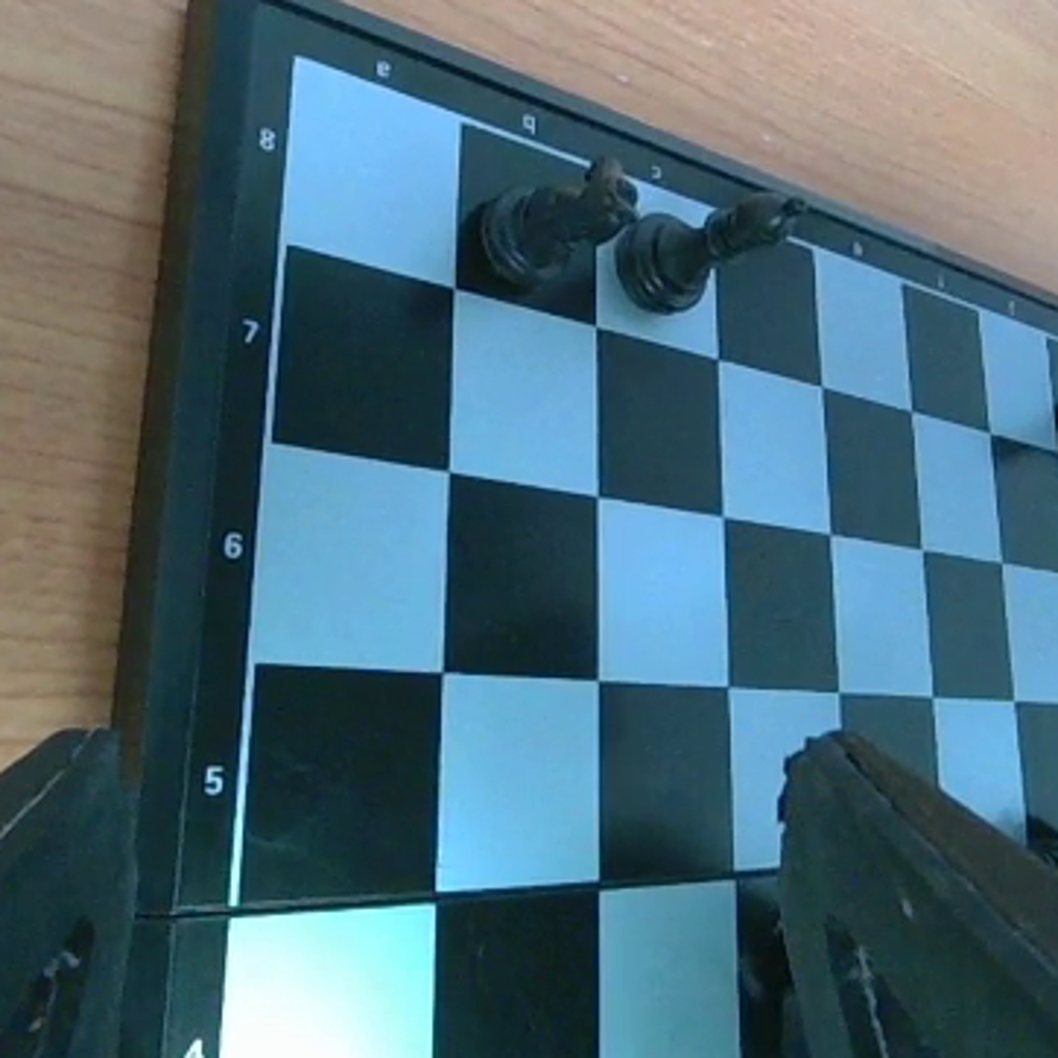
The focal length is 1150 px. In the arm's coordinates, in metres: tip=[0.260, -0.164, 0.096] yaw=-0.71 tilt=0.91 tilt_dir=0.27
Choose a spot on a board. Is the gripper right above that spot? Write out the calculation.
Board: at (507, 577)
Going straight down, the gripper lands at: (153, 776)
Error right in the picture ≈ 0.057 m
Error up in the picture ≈ 0.029 m
Picture right, in the arm's axes = (cos(yaw), sin(yaw)) = (cos(-0.71), sin(-0.71)) = (0.758, -0.652)
Picture up, in the arm's axes = (-sin(yaw), cos(yaw)) = (0.652, 0.758)
Move = error right × picture right + error up × picture up = 0.057 × (0.758, -0.652) + 0.029 × (0.652, 0.758) = (0.062, -0.015) m
Goal = tip + move = (0.260, -0.164) + (0.062, -0.015) = (0.322, -0.179) m
Distance to move = √(0.062² + (-0.015)²) = 0.064 m
Lined up (within 0.02 m)? 0.064 ≥ 0.02, so no
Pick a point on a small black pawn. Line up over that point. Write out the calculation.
Small black pawn: at (664, 255)
Going straight down, the gripper lands at: (153, 776)
Error right in the picture ≈ 0.085 m
Error up in the picture ≈ 0.089 m
Picture right, in the arm's axes = (cos(yaw), sin(yaw)) = (cos(-0.71), sin(-0.71)) = (0.758, -0.652)
Picture up, in the arm's axes = (-sin(yaw), cos(yaw)) = (0.652, 0.758)
Move = error right × picture right + error up × picture up = 0.085 × (0.758, -0.652) + 0.089 × (0.652, 0.758) = (0.122, 0.012) m
Goal = tip + move = (0.260, -0.164) + (0.122, 0.012) = (0.382, -0.152) m
Distance to move = √(0.122² + 0.012²) = 0.123 m
Lined up to begin with (within 0.02 m)? 0.123 ≥ 0.02, so no
